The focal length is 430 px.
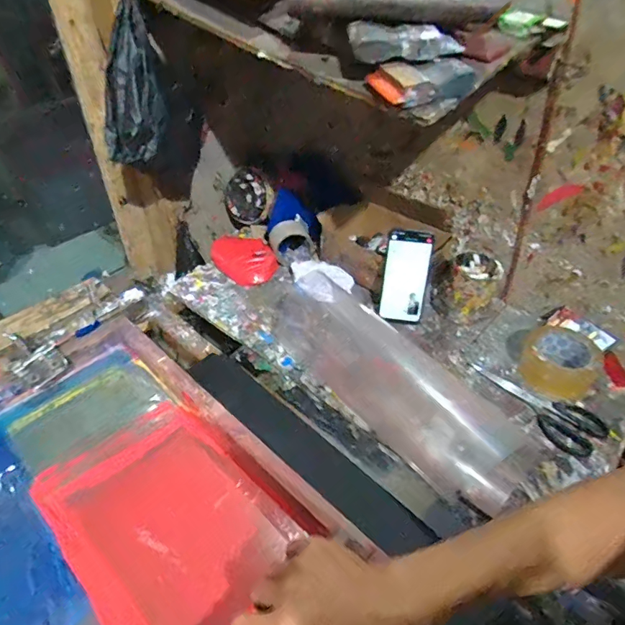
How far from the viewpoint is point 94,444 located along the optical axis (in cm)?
58.0

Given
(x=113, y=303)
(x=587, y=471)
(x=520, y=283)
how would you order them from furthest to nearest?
(x=520, y=283), (x=113, y=303), (x=587, y=471)

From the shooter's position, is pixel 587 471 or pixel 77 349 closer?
pixel 587 471

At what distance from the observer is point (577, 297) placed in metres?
0.747

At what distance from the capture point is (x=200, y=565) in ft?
1.568

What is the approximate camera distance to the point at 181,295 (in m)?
0.823

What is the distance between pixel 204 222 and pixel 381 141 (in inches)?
17.11

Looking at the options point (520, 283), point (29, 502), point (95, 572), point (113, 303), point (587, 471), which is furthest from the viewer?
point (520, 283)

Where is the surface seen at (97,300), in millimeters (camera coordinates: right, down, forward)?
(-363, -19, 721)

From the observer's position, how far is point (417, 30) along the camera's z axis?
46.0 cm

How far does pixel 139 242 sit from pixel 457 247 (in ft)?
2.256

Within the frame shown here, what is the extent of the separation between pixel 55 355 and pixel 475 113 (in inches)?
29.46

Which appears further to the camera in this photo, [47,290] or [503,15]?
[47,290]

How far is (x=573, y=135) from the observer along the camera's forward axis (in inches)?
25.26

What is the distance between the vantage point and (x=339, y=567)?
1.186 feet

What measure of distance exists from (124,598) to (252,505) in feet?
0.528

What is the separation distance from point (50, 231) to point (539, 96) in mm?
916

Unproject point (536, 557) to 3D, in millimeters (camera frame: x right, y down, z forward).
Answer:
(169, 185, 333)

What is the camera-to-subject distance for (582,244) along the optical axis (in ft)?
2.300

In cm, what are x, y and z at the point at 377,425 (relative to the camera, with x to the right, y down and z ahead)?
(9.8, 17.2, 66.2)

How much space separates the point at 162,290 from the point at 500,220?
2.072ft

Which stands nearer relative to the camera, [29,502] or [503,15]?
[29,502]

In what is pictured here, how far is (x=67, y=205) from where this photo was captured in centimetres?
89.5
